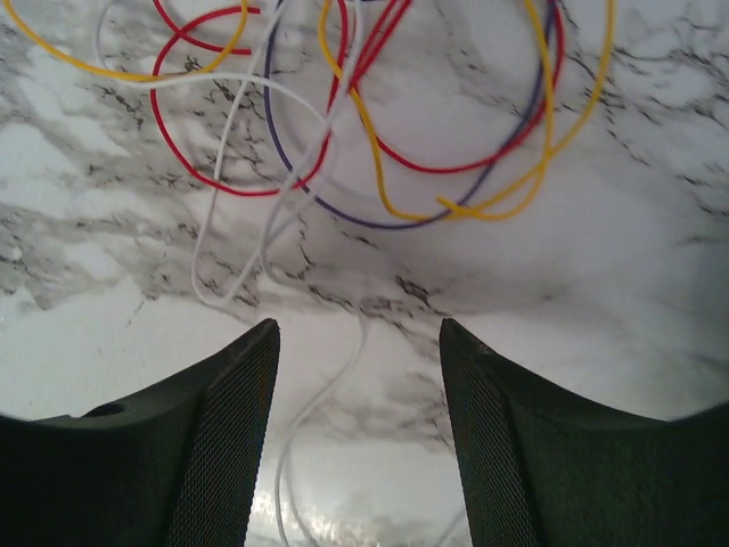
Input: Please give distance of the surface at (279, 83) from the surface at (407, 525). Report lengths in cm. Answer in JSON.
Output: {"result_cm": 17.6}
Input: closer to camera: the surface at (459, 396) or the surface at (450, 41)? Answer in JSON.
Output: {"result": "surface at (459, 396)"}
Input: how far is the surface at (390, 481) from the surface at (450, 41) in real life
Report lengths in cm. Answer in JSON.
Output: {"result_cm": 16.4}
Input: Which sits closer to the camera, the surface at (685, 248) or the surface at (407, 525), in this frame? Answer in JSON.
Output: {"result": "surface at (685, 248)"}
